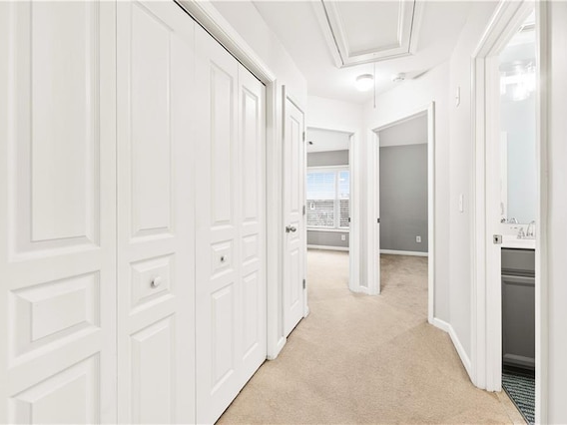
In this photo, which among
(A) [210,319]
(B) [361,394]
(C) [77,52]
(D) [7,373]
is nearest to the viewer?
(D) [7,373]

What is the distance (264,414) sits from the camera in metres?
1.53

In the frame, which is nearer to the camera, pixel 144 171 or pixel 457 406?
pixel 144 171

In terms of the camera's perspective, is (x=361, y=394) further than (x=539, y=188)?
Yes

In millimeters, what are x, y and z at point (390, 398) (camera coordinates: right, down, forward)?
(619, 1072, 1661)

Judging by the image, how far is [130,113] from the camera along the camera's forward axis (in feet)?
3.23

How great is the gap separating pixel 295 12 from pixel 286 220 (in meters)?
1.42

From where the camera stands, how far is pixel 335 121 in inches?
138

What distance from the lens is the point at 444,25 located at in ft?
6.64

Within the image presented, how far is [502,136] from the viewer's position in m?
2.44

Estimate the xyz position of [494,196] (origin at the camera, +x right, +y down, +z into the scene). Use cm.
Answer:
(127, -10, 172)

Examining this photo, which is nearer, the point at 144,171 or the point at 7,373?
the point at 7,373

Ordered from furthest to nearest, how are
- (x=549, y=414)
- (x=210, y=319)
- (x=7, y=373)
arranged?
(x=210, y=319) > (x=549, y=414) > (x=7, y=373)

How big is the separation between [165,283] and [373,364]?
63.3 inches

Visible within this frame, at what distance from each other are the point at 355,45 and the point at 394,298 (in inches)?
107

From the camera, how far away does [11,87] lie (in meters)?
0.68

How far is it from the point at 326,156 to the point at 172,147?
6.30m

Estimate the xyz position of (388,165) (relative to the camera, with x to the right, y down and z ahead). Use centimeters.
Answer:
(241, -108, 660)

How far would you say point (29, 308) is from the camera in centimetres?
71

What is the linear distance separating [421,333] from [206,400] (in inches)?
76.3

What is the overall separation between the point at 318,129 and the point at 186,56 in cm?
236

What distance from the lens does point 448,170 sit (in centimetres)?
246

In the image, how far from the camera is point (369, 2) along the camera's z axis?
70.7 inches
